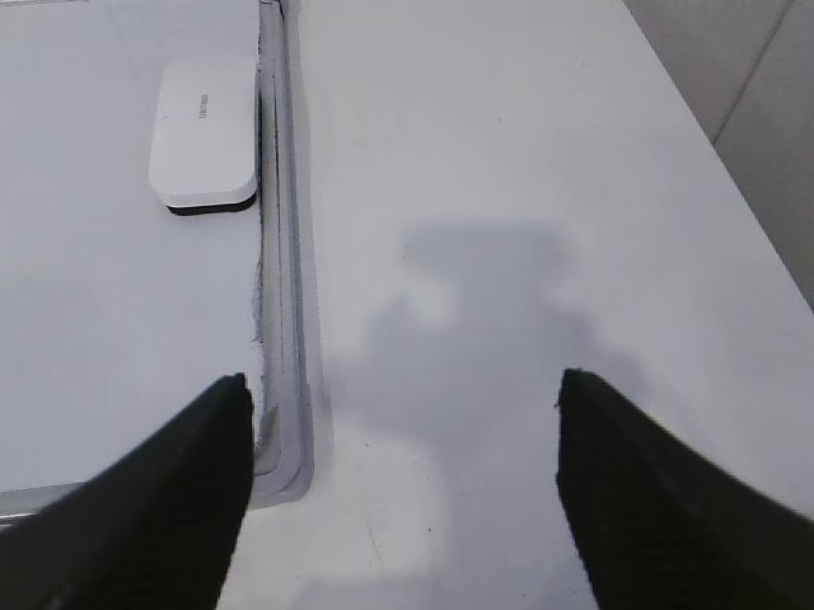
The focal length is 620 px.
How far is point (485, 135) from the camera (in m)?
0.441
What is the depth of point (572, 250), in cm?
38.2
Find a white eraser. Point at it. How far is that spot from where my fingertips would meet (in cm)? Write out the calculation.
Where the fingertips would meet: pixel (403, 412), depth ≈ 12.1 cm
White eraser: pixel (205, 136), depth ≈ 38.3 cm
Ahead = object depth − fingertip depth = 38.3 − 12.1 = 26.2 cm
Right of the fingertips ≈ -12.4 cm
Down from the fingertips ≈ -11.4 cm
Total distance = √(ahead² + right² + down²) = √(26.2² + (-12.4)² + (-11.4)²) = 31.1 cm
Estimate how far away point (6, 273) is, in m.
0.360
